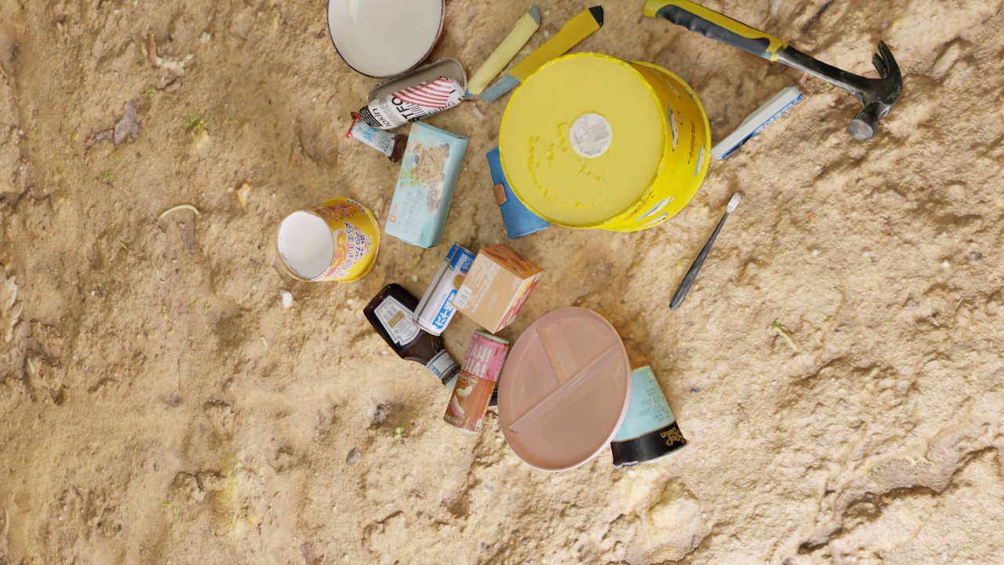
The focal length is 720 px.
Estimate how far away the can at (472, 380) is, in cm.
106.7
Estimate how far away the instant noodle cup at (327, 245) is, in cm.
111.2
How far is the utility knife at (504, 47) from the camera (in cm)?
101.8
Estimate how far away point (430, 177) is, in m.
1.043
